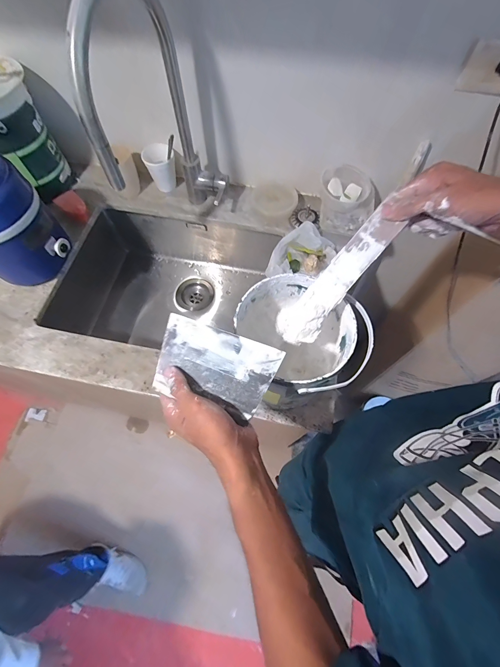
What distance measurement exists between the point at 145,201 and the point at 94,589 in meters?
1.280

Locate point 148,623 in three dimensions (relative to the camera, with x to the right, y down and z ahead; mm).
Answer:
(-364, 1036, 1070)

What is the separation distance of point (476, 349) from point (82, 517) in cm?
147.3

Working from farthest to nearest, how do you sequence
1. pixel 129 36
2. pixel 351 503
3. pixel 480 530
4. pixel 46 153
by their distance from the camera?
pixel 46 153
pixel 129 36
pixel 351 503
pixel 480 530

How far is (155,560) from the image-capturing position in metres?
1.170

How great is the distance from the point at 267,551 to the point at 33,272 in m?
0.707

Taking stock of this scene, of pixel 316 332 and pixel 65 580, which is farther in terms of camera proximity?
pixel 65 580

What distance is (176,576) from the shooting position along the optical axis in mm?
1160

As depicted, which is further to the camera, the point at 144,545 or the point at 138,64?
the point at 144,545

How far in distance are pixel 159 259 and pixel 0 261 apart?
1.389 ft

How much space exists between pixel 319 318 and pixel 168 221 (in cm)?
59.8

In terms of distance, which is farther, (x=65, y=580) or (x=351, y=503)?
(x=65, y=580)

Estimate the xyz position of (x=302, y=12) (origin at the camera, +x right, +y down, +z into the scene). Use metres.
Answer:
(0.085, -0.524, 0.490)

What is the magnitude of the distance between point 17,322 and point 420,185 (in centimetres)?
76.5

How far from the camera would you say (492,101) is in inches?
21.09

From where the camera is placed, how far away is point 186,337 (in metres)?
0.355

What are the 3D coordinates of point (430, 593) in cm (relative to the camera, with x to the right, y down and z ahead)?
(10.8, 15.5, 17.9)

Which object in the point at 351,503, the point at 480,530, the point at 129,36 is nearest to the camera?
the point at 480,530

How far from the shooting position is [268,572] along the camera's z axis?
275mm

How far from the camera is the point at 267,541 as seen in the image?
0.282 m

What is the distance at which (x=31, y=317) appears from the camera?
644 mm

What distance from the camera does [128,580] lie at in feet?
3.534

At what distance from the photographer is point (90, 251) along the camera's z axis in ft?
3.267
